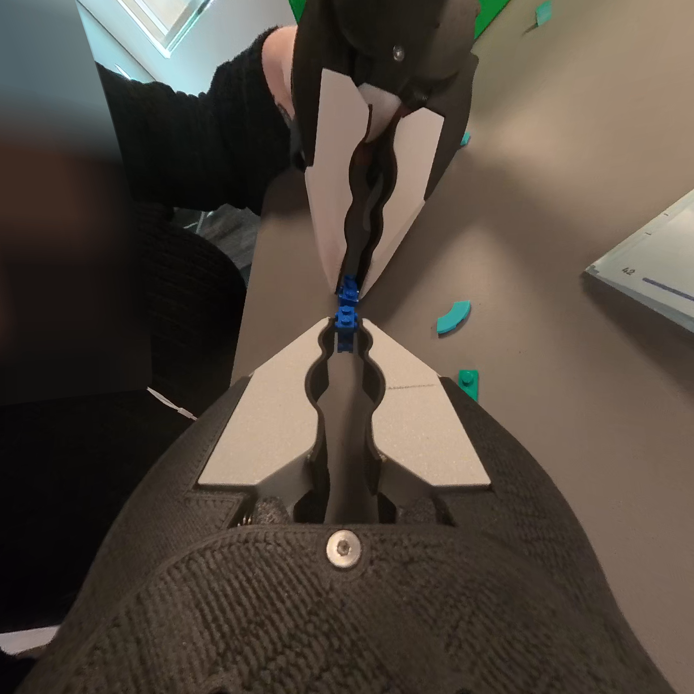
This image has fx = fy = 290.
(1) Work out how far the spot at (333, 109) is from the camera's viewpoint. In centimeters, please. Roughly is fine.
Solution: Estimated at 14 cm.
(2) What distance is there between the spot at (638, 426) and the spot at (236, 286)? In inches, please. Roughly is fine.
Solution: The distance is about 12 in.
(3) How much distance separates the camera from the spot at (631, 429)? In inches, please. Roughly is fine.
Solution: Roughly 4 in from the viewpoint.
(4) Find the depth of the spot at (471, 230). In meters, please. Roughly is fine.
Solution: That's 0.16 m.
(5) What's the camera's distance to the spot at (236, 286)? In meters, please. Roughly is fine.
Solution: 0.30 m, roughly.
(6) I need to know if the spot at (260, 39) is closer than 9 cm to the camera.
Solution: no
